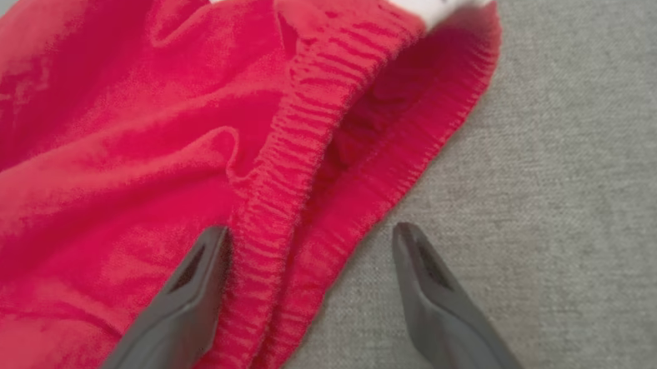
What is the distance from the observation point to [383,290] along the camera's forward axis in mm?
99

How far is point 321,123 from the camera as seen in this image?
0.10m

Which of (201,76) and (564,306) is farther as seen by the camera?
(201,76)

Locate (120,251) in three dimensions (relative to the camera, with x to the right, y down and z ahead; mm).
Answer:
(-64, 21, 123)

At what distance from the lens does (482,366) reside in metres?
0.07

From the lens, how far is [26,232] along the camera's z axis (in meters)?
0.12

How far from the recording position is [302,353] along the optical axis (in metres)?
0.10

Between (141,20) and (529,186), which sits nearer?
(529,186)

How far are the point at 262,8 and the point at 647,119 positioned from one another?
12.4 cm

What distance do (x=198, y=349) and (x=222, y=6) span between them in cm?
12.8

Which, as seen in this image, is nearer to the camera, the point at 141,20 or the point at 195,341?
the point at 195,341

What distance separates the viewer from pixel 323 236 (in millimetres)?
111

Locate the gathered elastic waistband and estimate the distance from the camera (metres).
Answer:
(309, 127), 0.101 metres

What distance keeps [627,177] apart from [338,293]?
3.04 inches

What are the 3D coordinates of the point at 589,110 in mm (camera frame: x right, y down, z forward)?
(72, -20, 113)

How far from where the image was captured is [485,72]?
0.12m

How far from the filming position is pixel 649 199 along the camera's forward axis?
95mm

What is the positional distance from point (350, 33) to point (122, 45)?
0.11m
